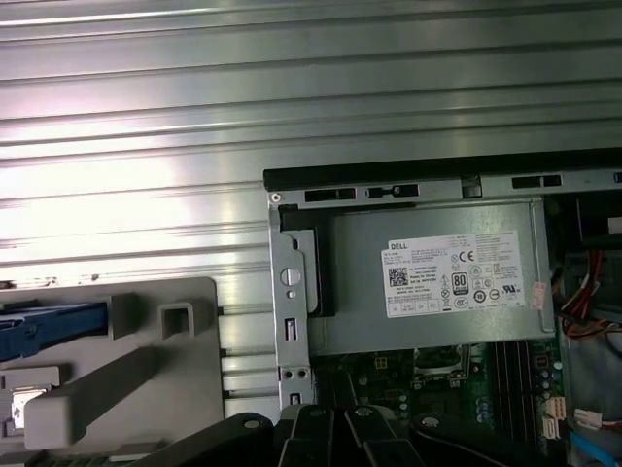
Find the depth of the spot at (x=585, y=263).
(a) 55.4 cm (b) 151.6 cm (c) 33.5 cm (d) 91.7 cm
c
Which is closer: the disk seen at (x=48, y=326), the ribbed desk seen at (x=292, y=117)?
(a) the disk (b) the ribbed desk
a
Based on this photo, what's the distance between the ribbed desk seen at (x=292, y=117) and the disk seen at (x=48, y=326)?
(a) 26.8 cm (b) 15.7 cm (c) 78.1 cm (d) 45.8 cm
a
